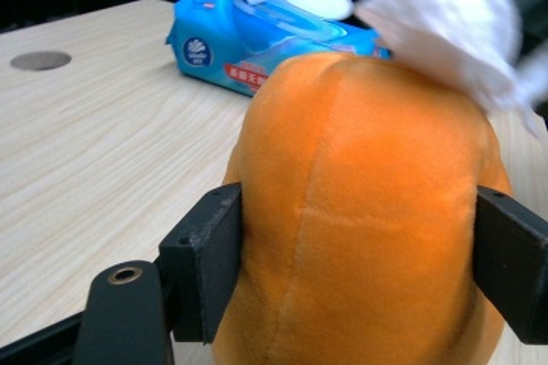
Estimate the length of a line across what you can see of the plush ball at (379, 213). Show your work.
Real span ≈ 5.7 cm
Endpoints: (243, 206), (472, 219)
Apparent span = √((472 − 243)² + (219 − 206)²) = 229 px
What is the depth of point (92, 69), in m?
0.333
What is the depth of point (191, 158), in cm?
25.2
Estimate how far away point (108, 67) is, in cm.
33.9
